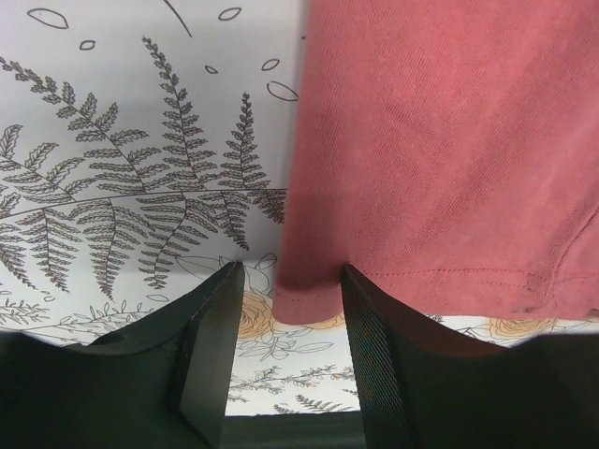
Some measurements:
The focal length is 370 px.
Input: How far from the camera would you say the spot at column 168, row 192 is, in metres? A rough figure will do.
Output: 0.12 metres
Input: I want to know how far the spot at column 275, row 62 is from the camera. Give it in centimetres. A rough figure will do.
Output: 10 centimetres
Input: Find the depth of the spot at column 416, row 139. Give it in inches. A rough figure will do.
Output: 5 inches
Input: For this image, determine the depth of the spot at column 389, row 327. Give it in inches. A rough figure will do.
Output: 3 inches
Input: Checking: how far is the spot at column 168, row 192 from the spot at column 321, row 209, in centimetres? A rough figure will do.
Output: 5 centimetres
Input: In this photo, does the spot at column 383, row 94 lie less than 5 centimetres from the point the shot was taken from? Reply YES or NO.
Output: NO
